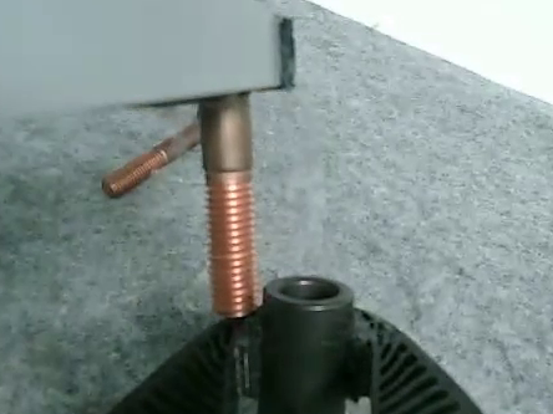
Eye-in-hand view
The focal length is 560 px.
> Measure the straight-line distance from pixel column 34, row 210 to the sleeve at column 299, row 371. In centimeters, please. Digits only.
15.9
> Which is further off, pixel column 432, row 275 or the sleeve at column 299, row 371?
pixel column 432, row 275
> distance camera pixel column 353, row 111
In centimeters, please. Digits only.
32.9
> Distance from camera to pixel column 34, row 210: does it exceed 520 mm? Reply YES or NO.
NO
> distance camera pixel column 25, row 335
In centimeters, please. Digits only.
18.6
